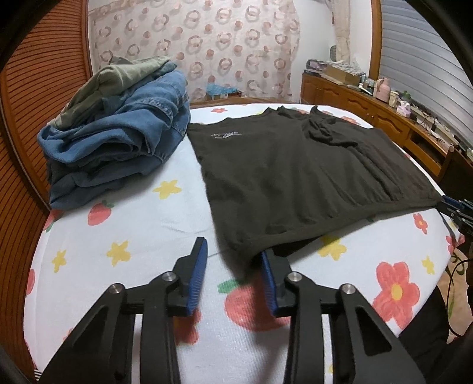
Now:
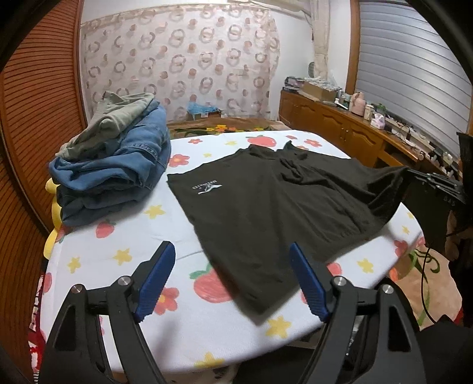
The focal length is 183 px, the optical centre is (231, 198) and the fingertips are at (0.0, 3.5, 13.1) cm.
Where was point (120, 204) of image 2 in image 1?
[121, 179]
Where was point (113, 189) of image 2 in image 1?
[114, 159]
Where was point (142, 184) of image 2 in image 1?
[150, 151]
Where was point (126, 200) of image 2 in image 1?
[129, 174]
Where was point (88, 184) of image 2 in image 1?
[79, 152]
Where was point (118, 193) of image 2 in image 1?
[119, 164]
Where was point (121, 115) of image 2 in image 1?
[127, 67]
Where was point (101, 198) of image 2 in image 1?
[98, 172]
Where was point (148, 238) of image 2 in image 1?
[157, 226]
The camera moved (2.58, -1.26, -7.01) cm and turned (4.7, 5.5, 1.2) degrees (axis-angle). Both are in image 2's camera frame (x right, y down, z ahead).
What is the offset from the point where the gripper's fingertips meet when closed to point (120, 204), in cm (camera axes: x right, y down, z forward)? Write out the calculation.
In image 1: (121, 179)
Lens distortion: too large to triangulate
Estimated depth ≈ 24.6 cm
Right of the camera ≈ -17.3 cm
Down from the camera ≈ 1.0 cm
Offset = (right, down, depth) - fingertips = (-17.3, 1.0, 24.6) - (0.0, 3.5, 13.1) = (-17.3, -2.5, 11.5) cm
Between the fingers? no
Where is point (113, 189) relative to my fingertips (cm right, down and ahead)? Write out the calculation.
In image 1: (114, 159)
Lens distortion: noticeable, but triangulation still works here
With the camera's turn undone = (114, 159) rotated by (-4.7, -5.5, -1.2) degrees = (89, 175)
Shift in x = 89 - 113 = -24 px
Pixels from centre = 89 - 231 = -142 px
Depth = (focal length * move right - pixels from centre * move ahead) / shift = (183 * 2.58 - (-142) * (-7.01)) / (-24) = (472.14 - 995.42) / (-24) = -523.28 / (-24) = 21.8 cm
Right of the camera ≈ -16.5 cm
Down from the camera ≈ -1.3 cm
Offset = (right, down, depth) - fingertips = (-16.5, -1.3, 21.8) - (0.0, 3.5, 13.1) = (-16.5, -4.8, 8.7) cm
Between the fingers? no
